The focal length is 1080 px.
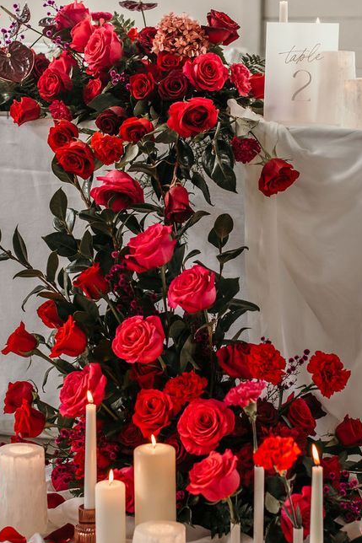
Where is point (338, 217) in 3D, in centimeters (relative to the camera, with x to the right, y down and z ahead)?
(28, -9, 190)

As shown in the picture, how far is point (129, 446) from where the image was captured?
183cm

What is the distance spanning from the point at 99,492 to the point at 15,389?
1.29ft

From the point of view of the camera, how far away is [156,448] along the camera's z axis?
1.65 metres

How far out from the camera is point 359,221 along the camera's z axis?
1.88 m

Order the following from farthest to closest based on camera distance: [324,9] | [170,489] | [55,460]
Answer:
[324,9] > [55,460] > [170,489]

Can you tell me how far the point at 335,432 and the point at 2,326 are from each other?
830mm

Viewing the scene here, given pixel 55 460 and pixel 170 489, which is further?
pixel 55 460

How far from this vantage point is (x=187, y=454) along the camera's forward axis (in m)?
1.78

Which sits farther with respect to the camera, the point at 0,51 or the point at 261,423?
the point at 0,51

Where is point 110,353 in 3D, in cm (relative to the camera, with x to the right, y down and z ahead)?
(-12, 14, 184)

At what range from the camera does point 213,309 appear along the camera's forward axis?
1832mm

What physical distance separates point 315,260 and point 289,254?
49 millimetres

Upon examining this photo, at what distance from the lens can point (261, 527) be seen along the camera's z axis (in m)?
1.57

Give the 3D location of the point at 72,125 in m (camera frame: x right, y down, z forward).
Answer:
(-0.19, -0.26, 1.90)

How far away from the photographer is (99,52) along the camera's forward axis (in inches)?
76.4

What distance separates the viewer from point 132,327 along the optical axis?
170 centimetres

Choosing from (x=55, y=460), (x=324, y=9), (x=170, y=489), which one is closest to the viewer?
(x=170, y=489)

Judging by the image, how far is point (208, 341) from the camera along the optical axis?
1823mm

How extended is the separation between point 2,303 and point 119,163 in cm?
62

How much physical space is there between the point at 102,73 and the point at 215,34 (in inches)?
9.0

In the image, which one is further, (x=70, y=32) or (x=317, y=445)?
(x=70, y=32)

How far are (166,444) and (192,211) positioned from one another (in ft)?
1.28
